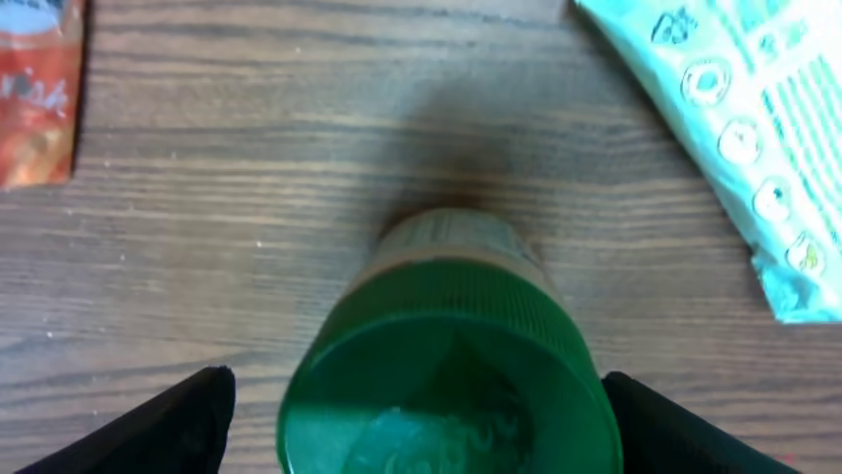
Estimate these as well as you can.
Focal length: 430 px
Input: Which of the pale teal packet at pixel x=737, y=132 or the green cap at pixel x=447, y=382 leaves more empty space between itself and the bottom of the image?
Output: the pale teal packet
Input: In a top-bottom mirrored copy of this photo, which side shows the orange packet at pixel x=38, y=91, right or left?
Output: left
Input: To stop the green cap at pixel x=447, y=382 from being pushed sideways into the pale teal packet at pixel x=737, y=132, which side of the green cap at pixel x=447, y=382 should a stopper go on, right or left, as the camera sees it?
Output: right
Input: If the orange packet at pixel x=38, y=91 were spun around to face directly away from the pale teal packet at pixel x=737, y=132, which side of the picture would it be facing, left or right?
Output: left
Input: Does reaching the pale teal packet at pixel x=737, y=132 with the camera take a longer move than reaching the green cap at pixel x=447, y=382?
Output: yes
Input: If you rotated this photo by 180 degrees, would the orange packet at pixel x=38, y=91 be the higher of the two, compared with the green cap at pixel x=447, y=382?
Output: no
